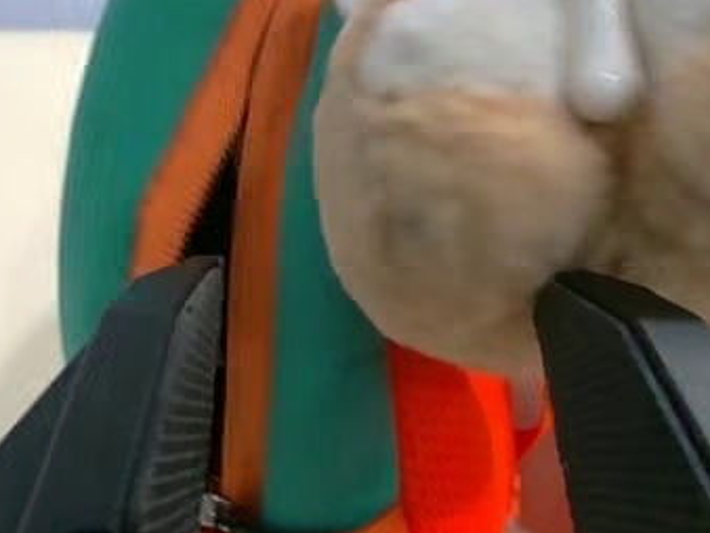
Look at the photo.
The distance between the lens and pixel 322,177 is 0.103 meters.
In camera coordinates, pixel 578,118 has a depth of 0.091 meters.
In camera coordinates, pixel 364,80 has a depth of 0.096 meters.
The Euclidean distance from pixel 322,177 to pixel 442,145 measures 0.018 meters.
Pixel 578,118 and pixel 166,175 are 0.069 meters apart.
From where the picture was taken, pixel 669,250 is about 0.095 meters away.
